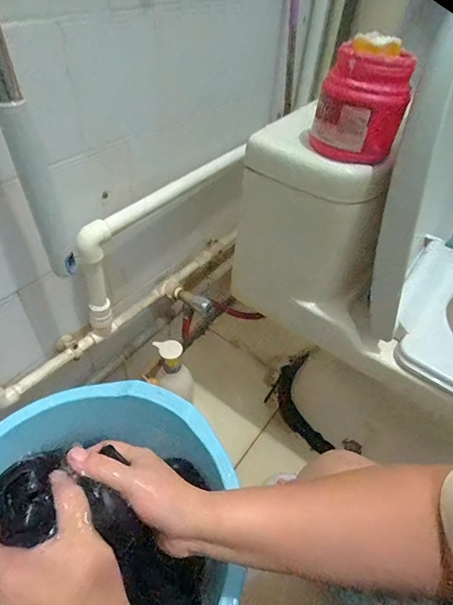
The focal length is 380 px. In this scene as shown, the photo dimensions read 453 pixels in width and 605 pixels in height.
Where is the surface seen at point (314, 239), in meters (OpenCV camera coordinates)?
(0.130, -0.093, 0.567)

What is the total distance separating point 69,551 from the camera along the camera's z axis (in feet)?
0.841

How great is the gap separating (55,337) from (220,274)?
426mm

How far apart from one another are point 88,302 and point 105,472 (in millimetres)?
368

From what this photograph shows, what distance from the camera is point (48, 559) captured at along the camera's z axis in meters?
0.252

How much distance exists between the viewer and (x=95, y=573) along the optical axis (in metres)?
0.255

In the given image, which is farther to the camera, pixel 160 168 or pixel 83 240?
pixel 160 168

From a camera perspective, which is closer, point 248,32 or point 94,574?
point 94,574

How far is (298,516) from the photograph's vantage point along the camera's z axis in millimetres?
307

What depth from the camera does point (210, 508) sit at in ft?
1.023

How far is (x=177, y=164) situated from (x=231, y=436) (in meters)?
0.759

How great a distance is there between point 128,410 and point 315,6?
2.884ft

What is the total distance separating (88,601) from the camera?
24.2 centimetres

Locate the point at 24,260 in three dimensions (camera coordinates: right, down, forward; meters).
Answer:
(-0.283, -0.058, 0.531)

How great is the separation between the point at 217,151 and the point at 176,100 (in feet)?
0.528

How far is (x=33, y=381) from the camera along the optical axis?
59.9cm

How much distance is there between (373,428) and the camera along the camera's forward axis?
2.587 feet

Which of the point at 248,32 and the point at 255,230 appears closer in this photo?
the point at 255,230

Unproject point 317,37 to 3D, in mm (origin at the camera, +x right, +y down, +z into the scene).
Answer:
(192, -562, 810)

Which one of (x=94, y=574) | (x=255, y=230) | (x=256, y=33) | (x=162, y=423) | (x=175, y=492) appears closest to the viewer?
(x=94, y=574)

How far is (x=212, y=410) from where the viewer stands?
2.974 feet

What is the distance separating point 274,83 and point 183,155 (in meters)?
0.334

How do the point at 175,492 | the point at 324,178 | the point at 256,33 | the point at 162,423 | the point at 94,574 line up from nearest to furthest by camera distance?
1. the point at 94,574
2. the point at 175,492
3. the point at 324,178
4. the point at 162,423
5. the point at 256,33
